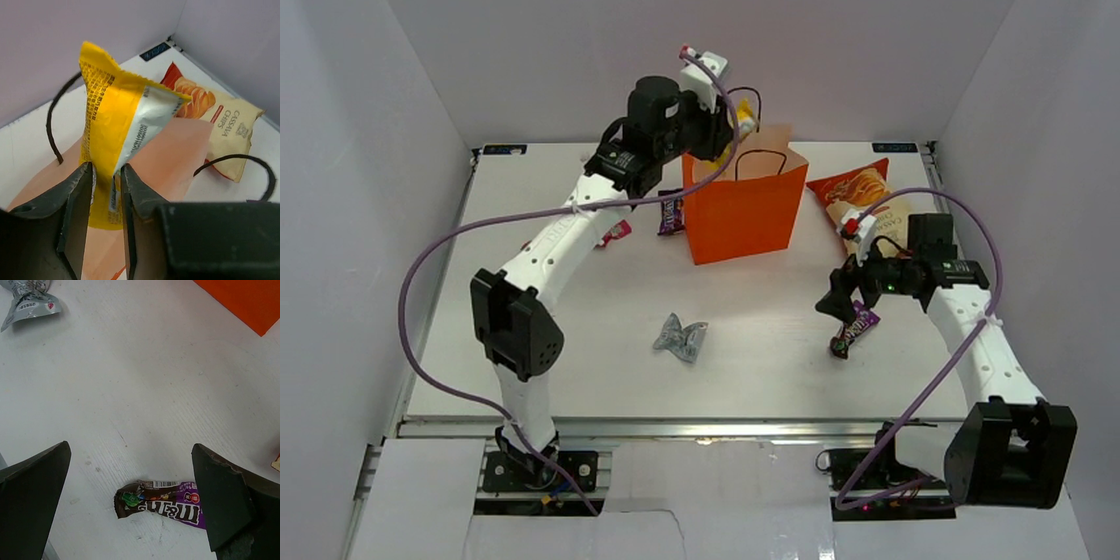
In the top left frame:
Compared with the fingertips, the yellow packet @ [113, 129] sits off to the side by 0.5 centimeters right.
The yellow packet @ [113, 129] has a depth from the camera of 12.2 centimeters.
